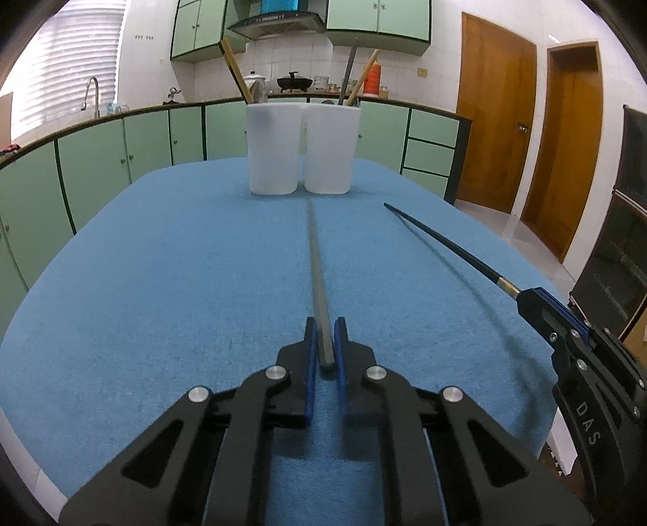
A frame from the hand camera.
Input: Work out how far pixel (419, 99) is from the camera's viewpoint.
(1) 361 cm
(2) 177 cm
Output: 2
Input: Is pixel (115, 264) out past 11 cm from the camera?
(1) No
(2) Yes
Output: 2
Input: I'm checking: pixel (317, 168) further than 40 cm from the camera?
(1) No
(2) Yes
Output: 1
Input: What's the extra depth of pixel (489, 105) beyond pixel (352, 335)?
(1) 32 cm
(2) 68 cm
(3) 15 cm
(4) 147 cm
Output: 4
Input: Tell me the distance from the camera to pixel (392, 86).
(1) 176 cm
(2) 250 cm
Output: 1
Input: What's the camera depth reading for pixel (420, 144)?
(1) 155 cm
(2) 312 cm
Output: 1
Input: What's the 3D distance pixel (115, 264) to pixel (419, 99)?
(1) 529 cm
(2) 243 cm
Output: 2
